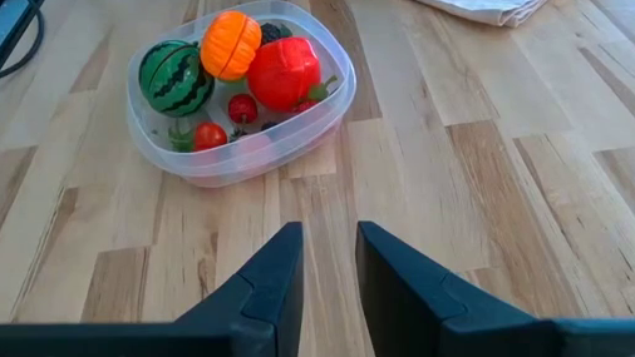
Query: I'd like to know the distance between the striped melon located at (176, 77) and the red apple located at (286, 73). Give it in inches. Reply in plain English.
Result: As the crow flies, the striped melon located at (176, 77) to the red apple located at (286, 73) is 3.2 inches.
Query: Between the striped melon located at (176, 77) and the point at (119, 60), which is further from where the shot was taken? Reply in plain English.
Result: Of the point at (119, 60) and the striped melon located at (176, 77), the more remote from the camera is the point at (119, 60).
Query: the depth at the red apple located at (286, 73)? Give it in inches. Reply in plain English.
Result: The z-distance from the camera to the red apple located at (286, 73) is 11.4 inches.
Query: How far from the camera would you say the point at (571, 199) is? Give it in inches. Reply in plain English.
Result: The point at (571, 199) lies at roughly 10.4 inches from the camera.
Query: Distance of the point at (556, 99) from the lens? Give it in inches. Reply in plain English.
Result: In camera coordinates, the point at (556, 99) has a depth of 12.6 inches.
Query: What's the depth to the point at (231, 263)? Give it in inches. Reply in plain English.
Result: The point at (231, 263) appears at a camera distance of 10.2 inches.
